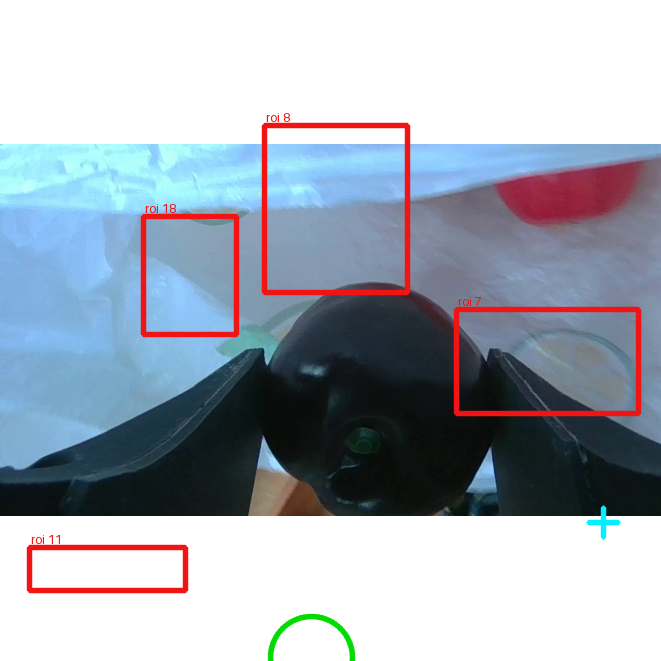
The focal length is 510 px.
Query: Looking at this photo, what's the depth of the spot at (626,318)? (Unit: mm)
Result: About 265 millimetres
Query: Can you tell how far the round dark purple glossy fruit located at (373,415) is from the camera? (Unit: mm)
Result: About 115 millimetres
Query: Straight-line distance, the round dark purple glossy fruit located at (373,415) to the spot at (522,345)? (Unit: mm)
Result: About 209 millimetres
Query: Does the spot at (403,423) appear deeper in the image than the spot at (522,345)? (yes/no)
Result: No
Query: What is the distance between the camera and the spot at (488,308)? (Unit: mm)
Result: About 309 millimetres
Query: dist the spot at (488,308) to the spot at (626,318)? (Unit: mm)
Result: About 77 millimetres
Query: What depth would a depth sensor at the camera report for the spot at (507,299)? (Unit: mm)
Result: About 306 millimetres
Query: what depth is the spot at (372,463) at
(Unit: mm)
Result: About 118 millimetres
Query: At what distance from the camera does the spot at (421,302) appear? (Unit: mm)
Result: About 135 millimetres
